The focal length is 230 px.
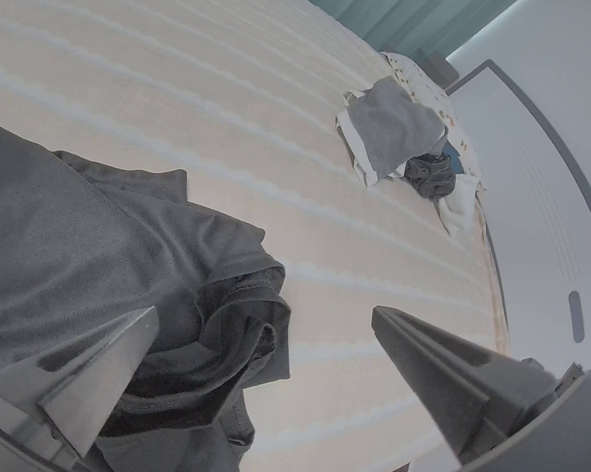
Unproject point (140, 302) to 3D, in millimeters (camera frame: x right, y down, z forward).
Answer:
(-95, 45, 127)

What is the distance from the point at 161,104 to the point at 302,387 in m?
0.300

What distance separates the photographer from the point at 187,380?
13.2 centimetres

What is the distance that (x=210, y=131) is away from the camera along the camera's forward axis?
212mm

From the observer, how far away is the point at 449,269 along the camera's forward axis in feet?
1.556

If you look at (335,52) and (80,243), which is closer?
(80,243)

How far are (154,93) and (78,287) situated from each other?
196 mm

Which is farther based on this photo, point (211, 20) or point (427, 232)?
point (427, 232)

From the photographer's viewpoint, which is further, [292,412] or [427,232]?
[427,232]

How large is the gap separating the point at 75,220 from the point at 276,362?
0.176m

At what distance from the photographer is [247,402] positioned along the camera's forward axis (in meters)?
0.163

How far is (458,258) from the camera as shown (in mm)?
531

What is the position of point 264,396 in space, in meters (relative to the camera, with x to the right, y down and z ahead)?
(-0.021, 0.132, 0.173)

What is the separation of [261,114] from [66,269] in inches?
10.29

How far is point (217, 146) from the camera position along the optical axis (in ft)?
0.698

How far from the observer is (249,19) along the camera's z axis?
0.345 metres

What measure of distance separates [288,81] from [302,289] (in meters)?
0.321

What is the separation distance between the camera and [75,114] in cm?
12.9

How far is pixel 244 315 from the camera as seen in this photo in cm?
15.5

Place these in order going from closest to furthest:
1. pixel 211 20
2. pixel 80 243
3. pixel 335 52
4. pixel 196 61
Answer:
pixel 80 243
pixel 196 61
pixel 211 20
pixel 335 52

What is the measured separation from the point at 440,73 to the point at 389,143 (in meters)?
1.303

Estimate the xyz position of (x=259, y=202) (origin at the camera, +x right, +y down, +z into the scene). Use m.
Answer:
(-0.035, -0.032, 0.225)

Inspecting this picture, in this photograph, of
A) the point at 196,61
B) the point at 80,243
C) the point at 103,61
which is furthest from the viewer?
the point at 196,61
